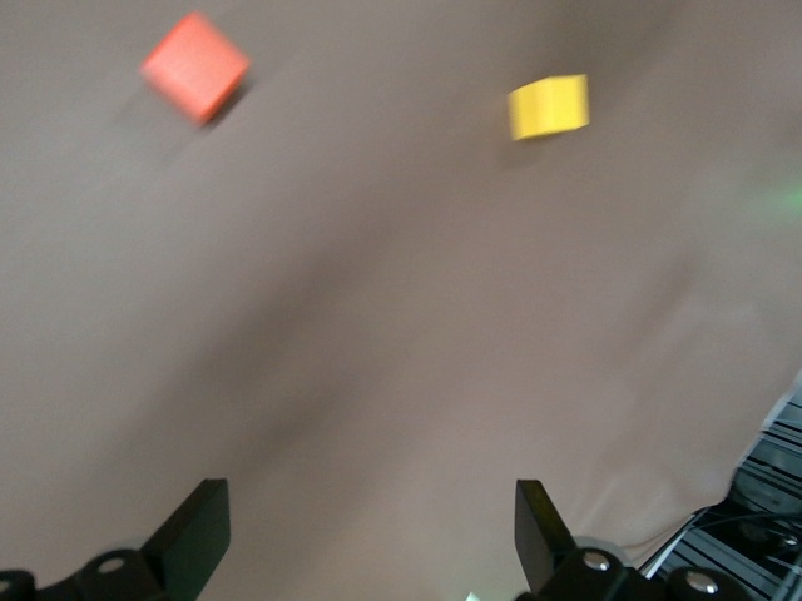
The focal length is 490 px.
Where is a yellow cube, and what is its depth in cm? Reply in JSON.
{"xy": [550, 108], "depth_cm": 48.6}
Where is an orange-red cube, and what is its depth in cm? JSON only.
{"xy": [194, 66], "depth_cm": 35.4}
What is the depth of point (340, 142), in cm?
44.9
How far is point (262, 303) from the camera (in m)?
0.441
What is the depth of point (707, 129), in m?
0.656
